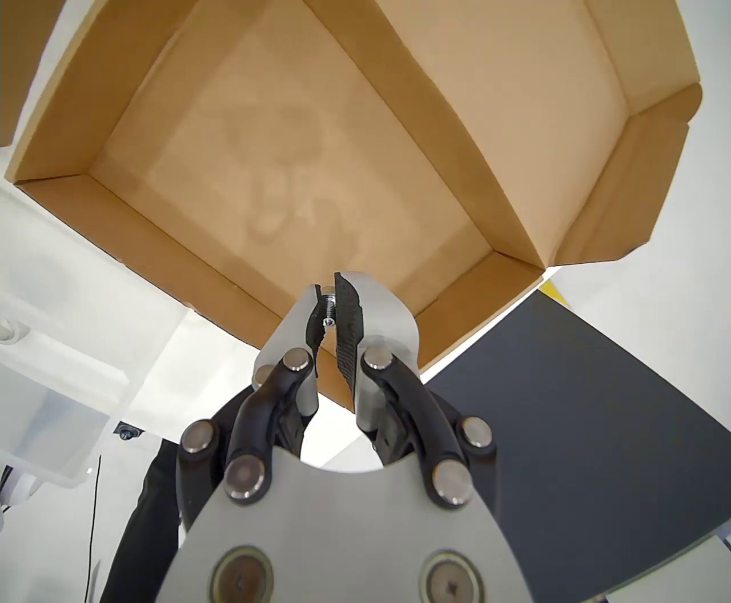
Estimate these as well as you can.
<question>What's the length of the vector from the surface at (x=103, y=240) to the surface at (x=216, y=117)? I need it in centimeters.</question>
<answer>Between the surface at (x=103, y=240) and the surface at (x=216, y=117), the distance is 11.7 cm.</answer>
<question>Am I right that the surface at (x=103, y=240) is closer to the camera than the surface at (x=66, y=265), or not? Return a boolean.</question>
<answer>true</answer>
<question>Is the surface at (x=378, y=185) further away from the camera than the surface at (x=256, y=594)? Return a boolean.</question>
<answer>true</answer>
